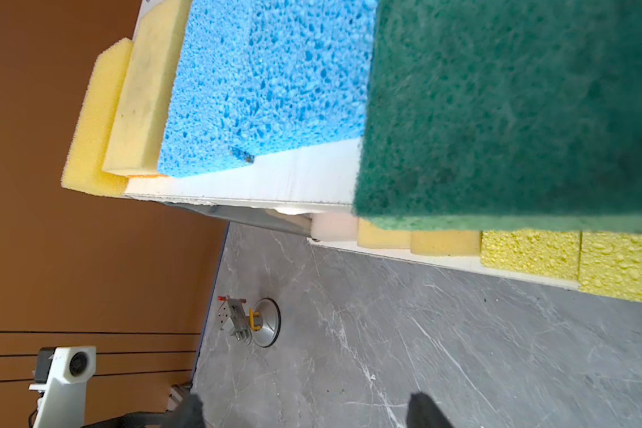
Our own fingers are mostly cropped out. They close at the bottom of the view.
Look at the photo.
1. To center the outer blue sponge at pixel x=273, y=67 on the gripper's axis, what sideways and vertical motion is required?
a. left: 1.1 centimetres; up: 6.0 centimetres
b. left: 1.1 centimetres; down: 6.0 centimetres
a
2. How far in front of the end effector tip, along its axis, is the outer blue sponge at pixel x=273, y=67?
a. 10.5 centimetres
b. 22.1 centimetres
a
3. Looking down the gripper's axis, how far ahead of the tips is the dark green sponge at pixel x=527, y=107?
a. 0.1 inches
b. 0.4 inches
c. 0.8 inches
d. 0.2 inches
c
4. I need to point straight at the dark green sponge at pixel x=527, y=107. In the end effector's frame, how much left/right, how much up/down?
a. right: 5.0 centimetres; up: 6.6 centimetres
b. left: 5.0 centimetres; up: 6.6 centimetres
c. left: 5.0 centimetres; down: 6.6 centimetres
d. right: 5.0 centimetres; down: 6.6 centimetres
a
